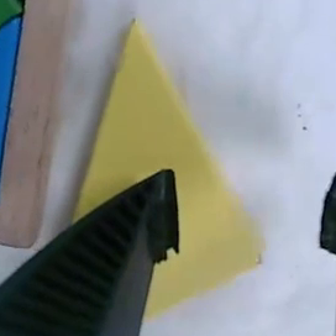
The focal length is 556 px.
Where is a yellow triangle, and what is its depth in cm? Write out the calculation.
Pixel: (157, 131)
Endpoints: (73, 215), (203, 139)
Size in the image = √((203 - 73)² + (215 - 139)²) = 151 px
Physical size ≈ 4.0 cm
Depth = focal length × physical size / size in the image = 556 × 4.0 / 151 = 14.7 cm
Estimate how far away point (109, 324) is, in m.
0.087
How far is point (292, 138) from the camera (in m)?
0.142
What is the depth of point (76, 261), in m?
0.098
